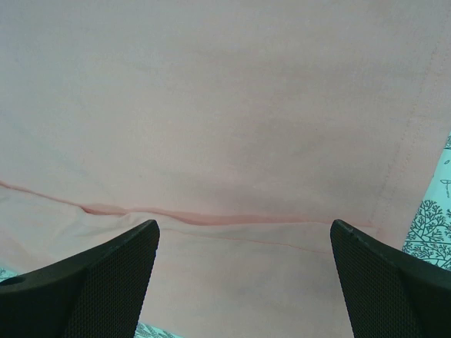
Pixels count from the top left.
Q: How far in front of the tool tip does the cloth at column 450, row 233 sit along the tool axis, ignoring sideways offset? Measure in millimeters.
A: 18 mm
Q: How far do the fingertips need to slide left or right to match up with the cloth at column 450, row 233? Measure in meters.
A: right 0.130 m
